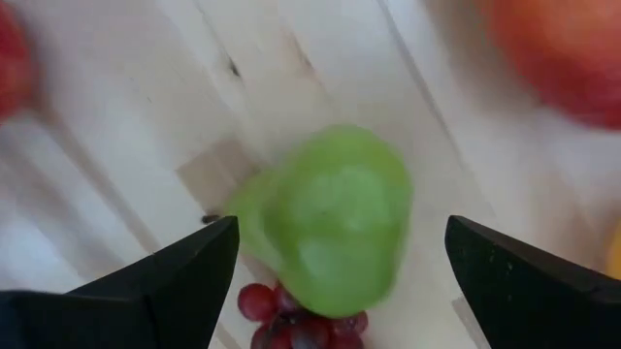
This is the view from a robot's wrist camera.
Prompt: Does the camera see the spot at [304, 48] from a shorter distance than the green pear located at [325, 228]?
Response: no

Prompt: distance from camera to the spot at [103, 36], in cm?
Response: approximately 14.2 cm

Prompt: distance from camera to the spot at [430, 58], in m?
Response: approximately 0.147 m

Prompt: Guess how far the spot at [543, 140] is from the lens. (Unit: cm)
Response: approximately 15.8 cm

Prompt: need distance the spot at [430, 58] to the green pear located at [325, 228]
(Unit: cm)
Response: approximately 9.8 cm

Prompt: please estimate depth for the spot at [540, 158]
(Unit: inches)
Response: approximately 6.3 in

